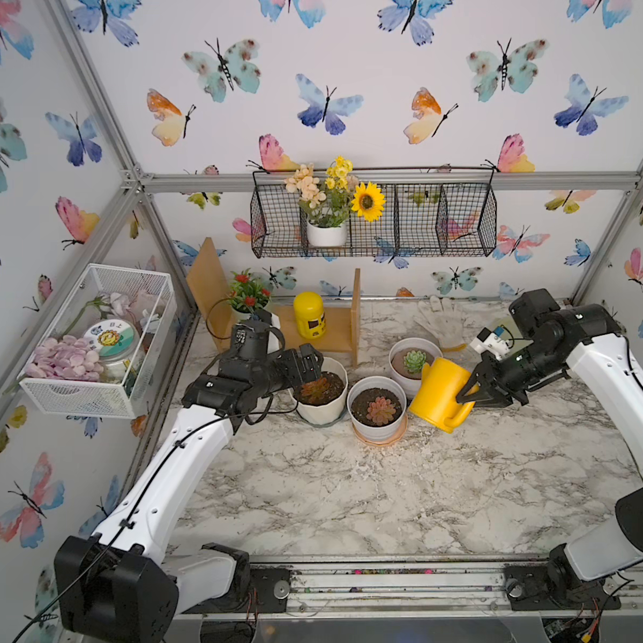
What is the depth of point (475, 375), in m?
0.702
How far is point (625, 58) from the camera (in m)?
0.762
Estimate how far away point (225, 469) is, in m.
0.907
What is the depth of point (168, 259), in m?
1.101
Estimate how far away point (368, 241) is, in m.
1.130
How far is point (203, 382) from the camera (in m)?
0.552
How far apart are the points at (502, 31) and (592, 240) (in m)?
0.583
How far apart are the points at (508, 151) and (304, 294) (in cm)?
57.9
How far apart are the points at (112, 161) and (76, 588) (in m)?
0.851
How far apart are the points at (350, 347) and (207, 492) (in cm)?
45.8
